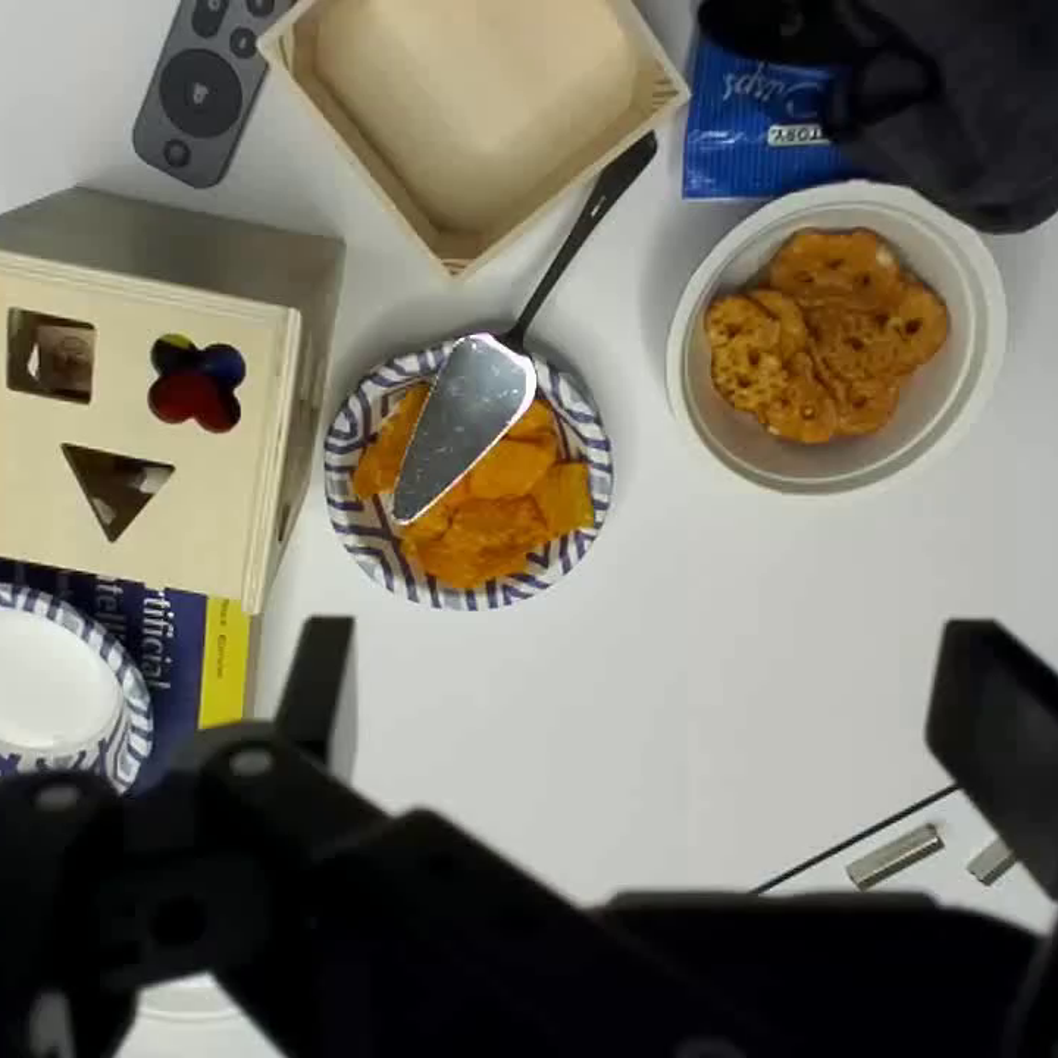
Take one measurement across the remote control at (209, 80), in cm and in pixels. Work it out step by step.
True size ≈ 4.7 cm
Opposite edges: (159, 60), (254, 98)
Size in the image = sqrt((254 - 159)^2 + (98 - 60)^2) = 102 px
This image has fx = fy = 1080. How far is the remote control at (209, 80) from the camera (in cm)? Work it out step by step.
Distance = focal length * true size / size in the image = 1080 * 4.7 / 102 = 49.8 cm
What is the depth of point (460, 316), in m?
0.556
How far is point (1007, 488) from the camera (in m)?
0.583
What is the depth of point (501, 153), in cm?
51.9
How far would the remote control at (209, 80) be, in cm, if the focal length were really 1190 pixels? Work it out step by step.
Distance = focal length * true size / size in the image = 1190 * 4.7 / 102 = 54.8 cm
